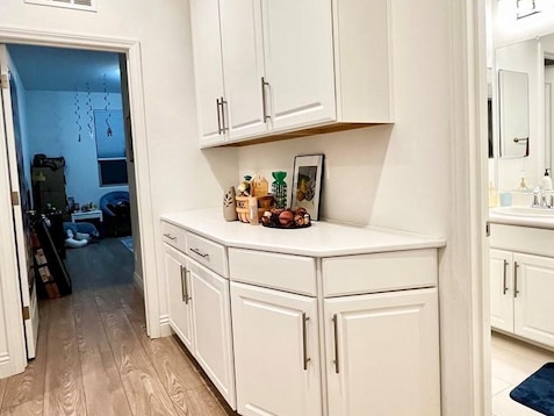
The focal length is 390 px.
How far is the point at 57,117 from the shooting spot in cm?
744

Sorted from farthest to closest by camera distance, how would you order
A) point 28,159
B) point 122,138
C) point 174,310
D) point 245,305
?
point 122,138 > point 28,159 > point 174,310 > point 245,305

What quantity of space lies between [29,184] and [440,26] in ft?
19.9

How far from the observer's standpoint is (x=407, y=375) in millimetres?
1539

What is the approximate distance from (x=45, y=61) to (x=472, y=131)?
5592 millimetres

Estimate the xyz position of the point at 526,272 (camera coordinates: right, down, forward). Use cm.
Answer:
(152, 39, 238)

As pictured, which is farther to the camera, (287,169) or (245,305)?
(287,169)

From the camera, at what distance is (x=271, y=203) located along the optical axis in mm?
2321

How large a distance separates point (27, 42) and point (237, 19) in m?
1.41

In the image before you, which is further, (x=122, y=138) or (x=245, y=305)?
(x=122, y=138)

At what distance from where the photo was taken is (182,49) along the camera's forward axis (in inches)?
114

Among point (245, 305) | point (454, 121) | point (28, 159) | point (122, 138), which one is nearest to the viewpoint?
point (454, 121)

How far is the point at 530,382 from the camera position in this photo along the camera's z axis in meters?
2.13

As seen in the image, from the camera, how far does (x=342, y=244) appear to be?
4.99 feet

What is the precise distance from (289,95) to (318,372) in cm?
119

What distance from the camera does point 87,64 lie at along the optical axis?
5.42 metres

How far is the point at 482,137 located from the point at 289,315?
98 centimetres

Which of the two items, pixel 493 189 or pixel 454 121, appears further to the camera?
pixel 493 189

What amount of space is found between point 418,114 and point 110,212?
21.5 feet

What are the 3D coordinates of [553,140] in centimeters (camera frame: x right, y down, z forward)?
(189, -47, 262)

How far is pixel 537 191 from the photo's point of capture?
2.65 metres

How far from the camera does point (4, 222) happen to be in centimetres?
246

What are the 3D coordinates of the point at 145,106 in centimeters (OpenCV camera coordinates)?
(-94, -73, 278)
